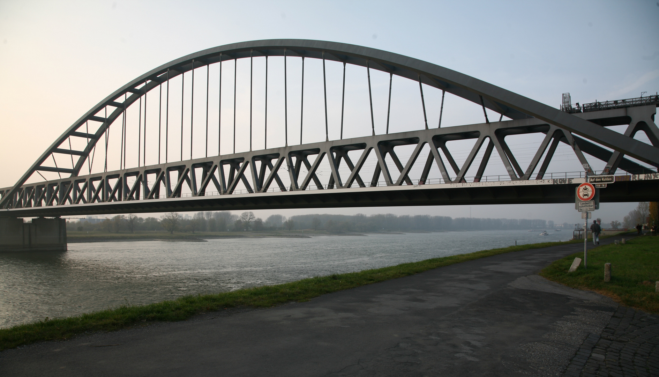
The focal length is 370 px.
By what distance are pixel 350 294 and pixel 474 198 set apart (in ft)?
41.8

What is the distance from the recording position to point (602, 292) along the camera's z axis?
11391 millimetres

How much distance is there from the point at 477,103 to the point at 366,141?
711 cm

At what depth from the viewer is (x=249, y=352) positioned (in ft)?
20.6

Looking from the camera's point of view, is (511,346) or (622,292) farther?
(622,292)

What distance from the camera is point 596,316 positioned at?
8602 mm

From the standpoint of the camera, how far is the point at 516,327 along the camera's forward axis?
303 inches

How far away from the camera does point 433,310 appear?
927 centimetres

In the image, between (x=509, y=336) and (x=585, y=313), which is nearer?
(x=509, y=336)

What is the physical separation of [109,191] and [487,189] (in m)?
41.6

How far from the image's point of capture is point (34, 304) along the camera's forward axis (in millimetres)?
19688

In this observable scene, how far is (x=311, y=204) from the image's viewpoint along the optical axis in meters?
29.2

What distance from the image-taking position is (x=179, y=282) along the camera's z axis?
2603cm

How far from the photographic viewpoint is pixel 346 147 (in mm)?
25031

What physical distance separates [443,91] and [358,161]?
6874mm

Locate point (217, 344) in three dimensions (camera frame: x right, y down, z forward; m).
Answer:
(-2.02, 2.82, 6.75)

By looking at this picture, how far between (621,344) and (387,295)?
5.83 m

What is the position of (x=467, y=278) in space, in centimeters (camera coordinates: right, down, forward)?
(545, 355, 1473)

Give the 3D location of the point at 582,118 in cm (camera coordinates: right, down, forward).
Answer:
(1217, -338, 1797)

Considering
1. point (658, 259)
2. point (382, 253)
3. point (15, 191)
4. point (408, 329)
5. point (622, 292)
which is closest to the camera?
point (408, 329)

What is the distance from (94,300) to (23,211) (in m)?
51.0

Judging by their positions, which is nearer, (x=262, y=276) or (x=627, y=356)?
(x=627, y=356)

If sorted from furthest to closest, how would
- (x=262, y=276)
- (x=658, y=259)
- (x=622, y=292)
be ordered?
(x=262, y=276) > (x=658, y=259) > (x=622, y=292)
